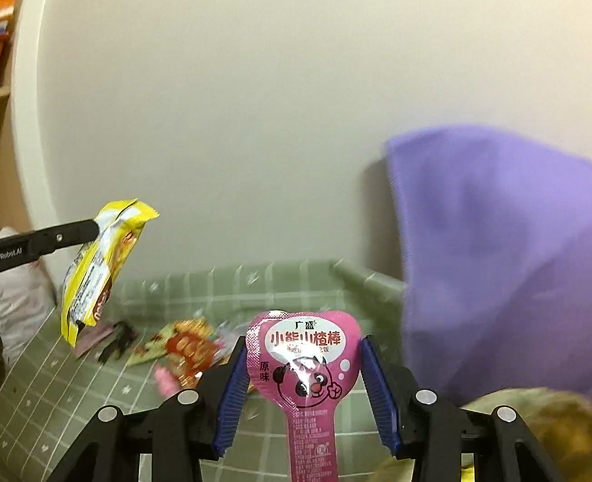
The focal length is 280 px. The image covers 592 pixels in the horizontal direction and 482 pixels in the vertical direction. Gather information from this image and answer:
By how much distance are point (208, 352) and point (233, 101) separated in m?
0.31

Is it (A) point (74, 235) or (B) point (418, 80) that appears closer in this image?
(A) point (74, 235)

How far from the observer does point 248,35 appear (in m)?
0.27

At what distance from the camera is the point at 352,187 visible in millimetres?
345

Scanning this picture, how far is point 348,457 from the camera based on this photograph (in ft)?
0.72

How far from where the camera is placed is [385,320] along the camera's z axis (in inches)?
12.87

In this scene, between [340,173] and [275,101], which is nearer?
[275,101]

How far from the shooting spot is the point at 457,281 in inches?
9.94

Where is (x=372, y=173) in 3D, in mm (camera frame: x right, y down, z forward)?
(94, -86, 334)

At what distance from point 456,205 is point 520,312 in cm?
13.6

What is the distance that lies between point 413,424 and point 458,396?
12.03 inches

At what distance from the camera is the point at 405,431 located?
2.29 inches

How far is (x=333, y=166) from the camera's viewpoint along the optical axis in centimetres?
33.6

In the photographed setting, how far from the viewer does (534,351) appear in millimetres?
225

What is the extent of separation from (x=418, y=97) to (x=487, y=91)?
103 mm

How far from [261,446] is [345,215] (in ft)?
0.98

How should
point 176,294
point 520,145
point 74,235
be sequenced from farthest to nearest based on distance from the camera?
point 176,294
point 520,145
point 74,235

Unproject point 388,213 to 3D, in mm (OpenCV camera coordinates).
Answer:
(121, -38, 354)

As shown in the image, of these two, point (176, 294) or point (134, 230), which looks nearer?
point (134, 230)

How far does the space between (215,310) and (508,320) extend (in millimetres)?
374

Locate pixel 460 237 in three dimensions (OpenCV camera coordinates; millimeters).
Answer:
(173, -7, 261)

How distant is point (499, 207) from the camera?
237 millimetres

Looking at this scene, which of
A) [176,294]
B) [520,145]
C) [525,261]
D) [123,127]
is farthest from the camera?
[176,294]
